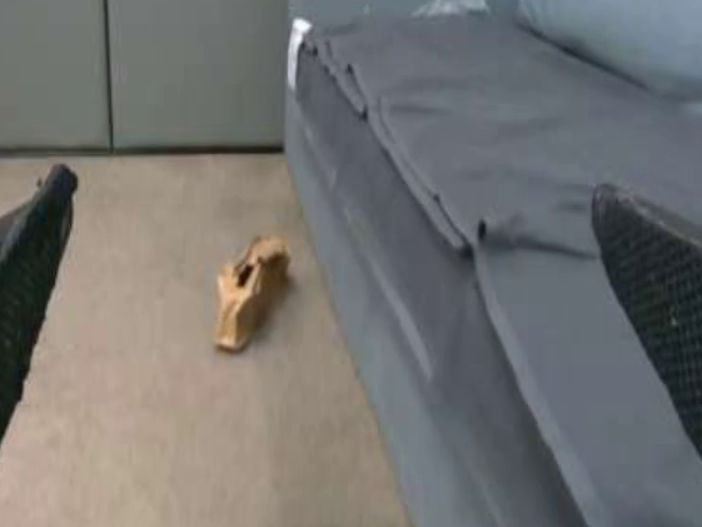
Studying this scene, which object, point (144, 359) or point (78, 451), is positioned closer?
point (78, 451)

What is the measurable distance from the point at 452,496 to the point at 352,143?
0.298 meters

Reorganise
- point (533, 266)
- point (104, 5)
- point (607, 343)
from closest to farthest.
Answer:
point (607, 343)
point (533, 266)
point (104, 5)

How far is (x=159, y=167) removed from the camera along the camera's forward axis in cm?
131.7

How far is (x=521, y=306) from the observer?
392 mm

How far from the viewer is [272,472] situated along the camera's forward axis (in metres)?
0.697

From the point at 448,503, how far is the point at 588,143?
0.966 feet

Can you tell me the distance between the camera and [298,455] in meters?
0.722

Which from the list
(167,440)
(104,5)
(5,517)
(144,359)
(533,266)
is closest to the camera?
(533,266)

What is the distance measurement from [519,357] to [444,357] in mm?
104

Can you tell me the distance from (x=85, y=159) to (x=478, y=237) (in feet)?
3.651

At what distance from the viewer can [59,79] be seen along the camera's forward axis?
125.1 cm

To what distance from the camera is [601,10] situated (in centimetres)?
87.8

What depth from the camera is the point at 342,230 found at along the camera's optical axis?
0.841 meters

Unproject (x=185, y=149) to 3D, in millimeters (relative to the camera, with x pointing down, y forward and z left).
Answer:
(-196, 1380, 382)

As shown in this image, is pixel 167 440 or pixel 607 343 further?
pixel 167 440

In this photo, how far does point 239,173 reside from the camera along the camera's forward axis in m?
1.324

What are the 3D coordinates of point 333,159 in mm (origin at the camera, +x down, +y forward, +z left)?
(-97, 761, 24)

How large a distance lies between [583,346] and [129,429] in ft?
1.791

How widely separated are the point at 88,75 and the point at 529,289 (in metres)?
1.141

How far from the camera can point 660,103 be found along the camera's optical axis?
76.1cm

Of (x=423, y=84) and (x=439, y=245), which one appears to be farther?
(x=423, y=84)

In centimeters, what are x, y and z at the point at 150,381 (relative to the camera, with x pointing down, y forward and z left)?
(11.6, 79.3, 26.4)
